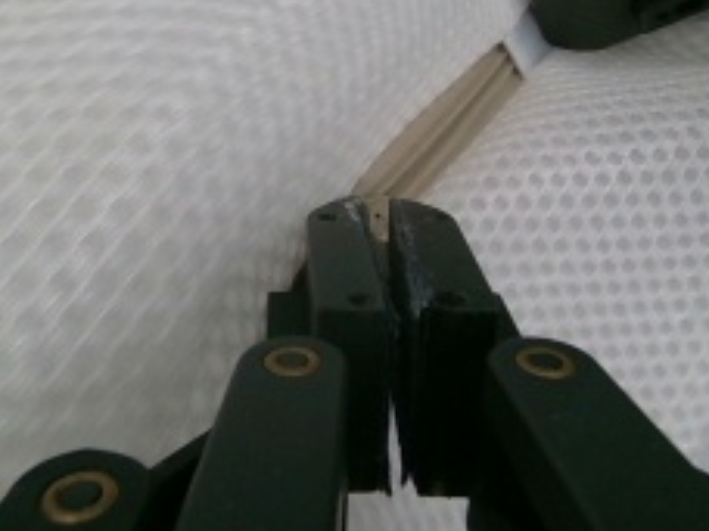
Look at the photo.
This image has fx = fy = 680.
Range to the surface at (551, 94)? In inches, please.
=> 5.7 inches.
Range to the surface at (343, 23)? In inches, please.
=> 5.2 inches.
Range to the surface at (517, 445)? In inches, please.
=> 2.5 inches.
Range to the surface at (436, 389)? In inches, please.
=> 3.0 inches.
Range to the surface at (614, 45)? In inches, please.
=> 6.1 inches.
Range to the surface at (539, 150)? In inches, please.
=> 5.0 inches.
